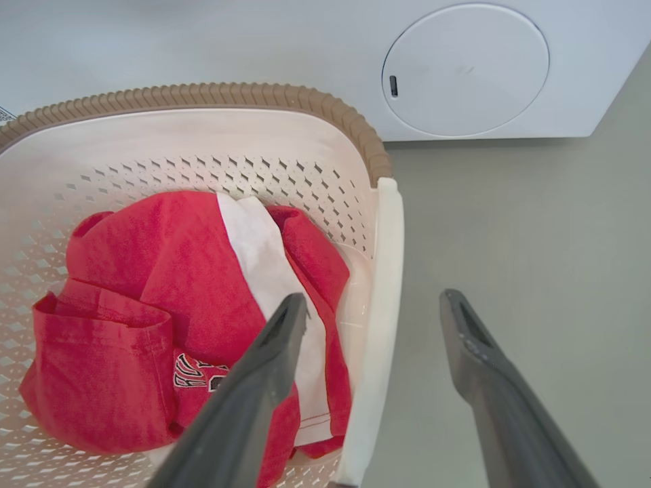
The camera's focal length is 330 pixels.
Prompt: need distance the white appliance located at 205,41 to the surface at 208,192
Roughly is fine. Tell me briefly.
Response: roughly 10 cm

Prompt: Where along the depth axis is the white appliance located at 205,41, counting from the camera? Roughly is fine. Tell me briefly.
Response: It's about 22 cm away.

Prompt: What's the camera's distance to the surface at 14,76? Roughly is fine. Tell me briefly.
Response: I'd estimate 29 cm.

